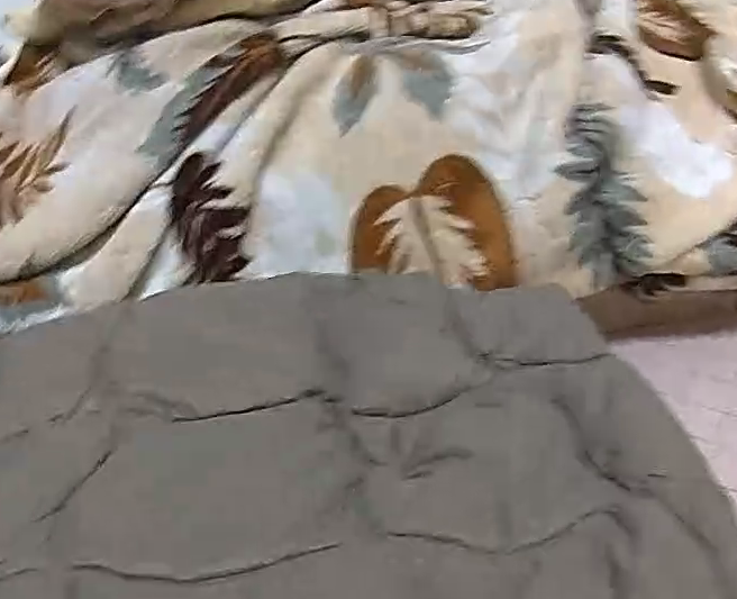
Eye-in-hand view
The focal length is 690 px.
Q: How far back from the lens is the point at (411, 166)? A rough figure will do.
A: 459 millimetres.
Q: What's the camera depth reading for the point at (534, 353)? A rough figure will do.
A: 297 millimetres.
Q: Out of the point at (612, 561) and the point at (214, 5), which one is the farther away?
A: The point at (214, 5).
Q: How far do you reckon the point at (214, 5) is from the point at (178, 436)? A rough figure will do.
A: 414 millimetres.
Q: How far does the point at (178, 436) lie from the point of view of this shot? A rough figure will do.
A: 247 millimetres.
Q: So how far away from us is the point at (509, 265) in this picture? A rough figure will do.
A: 436 millimetres.
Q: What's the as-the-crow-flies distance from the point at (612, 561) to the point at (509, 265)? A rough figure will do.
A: 275 millimetres.
